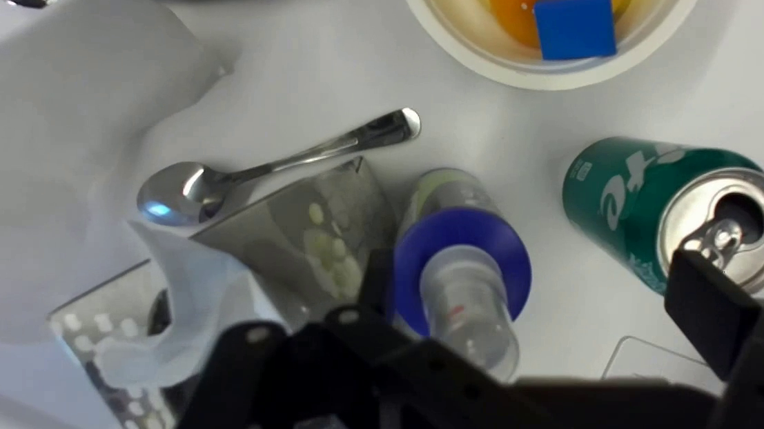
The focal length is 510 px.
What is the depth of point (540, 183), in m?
0.314
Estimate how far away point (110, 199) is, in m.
0.309
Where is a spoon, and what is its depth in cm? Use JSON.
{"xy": [183, 192], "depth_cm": 30.6}
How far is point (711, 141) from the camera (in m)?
0.311
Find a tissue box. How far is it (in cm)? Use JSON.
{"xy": [303, 235], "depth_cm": 18.2}
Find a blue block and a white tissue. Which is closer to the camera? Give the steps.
Blue block: at (573, 13), depth ≈ 23.8 cm
White tissue: at (217, 299), depth ≈ 16.2 cm
Comparison: 16.2 < 23.8
Closer to the camera: white tissue
